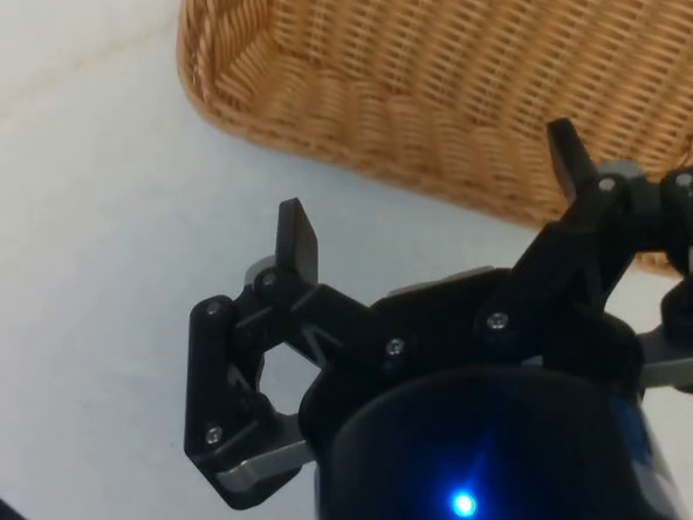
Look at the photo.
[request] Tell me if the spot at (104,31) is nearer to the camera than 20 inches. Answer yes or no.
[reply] yes
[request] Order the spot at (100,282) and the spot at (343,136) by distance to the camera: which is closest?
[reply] spot at (343,136)
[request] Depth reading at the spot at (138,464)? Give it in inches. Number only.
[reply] 22.6
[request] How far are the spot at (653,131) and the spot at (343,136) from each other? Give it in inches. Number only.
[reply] 6.7
